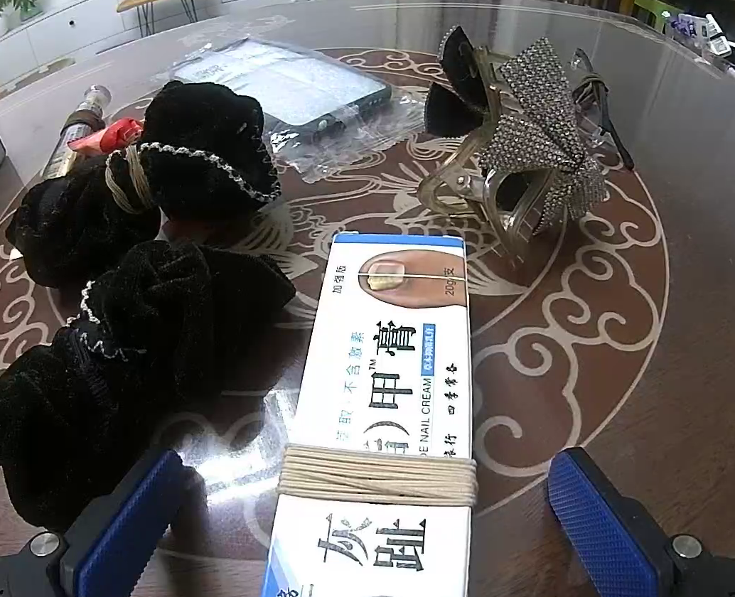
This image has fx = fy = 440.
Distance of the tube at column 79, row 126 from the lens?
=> About 9.1 inches.
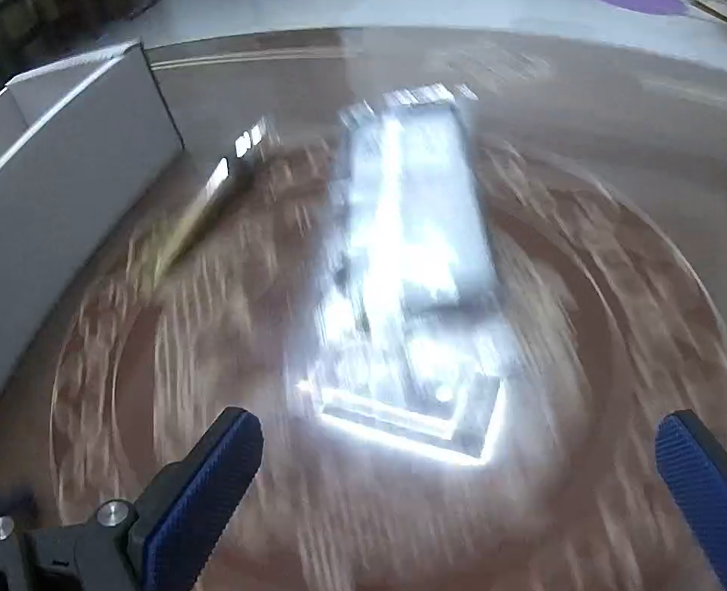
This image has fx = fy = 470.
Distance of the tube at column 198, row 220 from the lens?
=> About 13.7 inches.
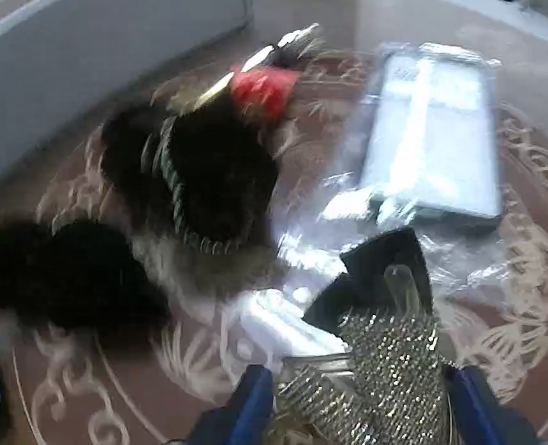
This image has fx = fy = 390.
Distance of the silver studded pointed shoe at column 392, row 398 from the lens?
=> About 4.3 inches.
